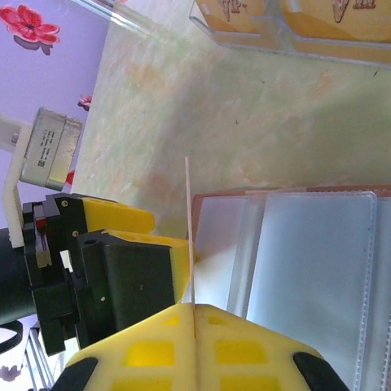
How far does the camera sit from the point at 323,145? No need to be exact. Around 154 mm.
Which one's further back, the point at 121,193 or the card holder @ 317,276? The point at 121,193.
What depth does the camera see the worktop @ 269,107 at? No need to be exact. Around 193 mm.
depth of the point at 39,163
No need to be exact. Around 165 mm.
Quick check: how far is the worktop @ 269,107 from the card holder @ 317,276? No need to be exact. Around 107 mm.
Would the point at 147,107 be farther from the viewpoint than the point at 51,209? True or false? True.
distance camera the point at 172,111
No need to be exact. Around 304 mm.
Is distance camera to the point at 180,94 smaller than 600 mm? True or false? True.
